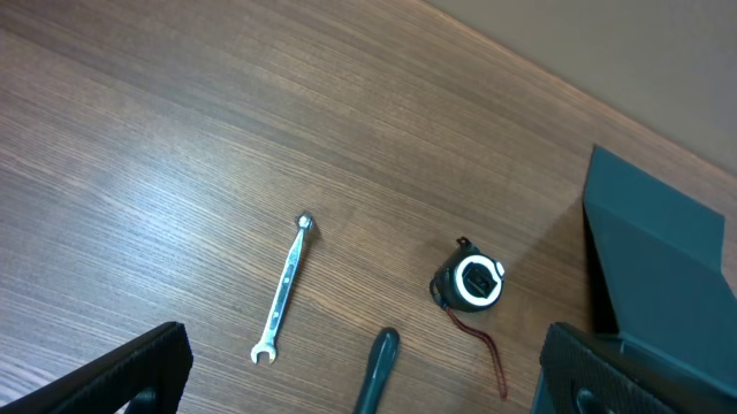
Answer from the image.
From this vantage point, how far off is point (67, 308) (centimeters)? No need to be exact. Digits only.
28

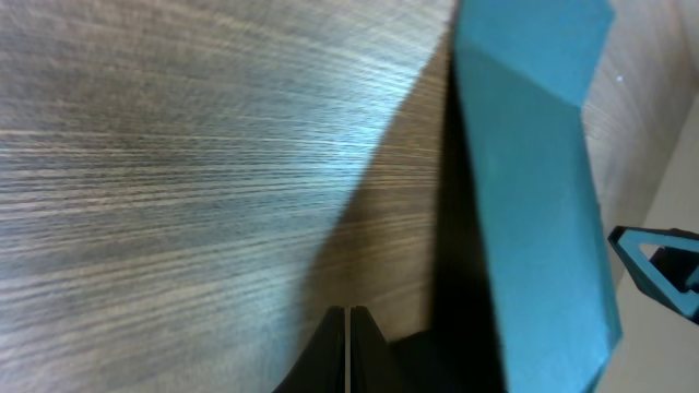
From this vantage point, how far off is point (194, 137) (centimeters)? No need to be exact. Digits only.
10

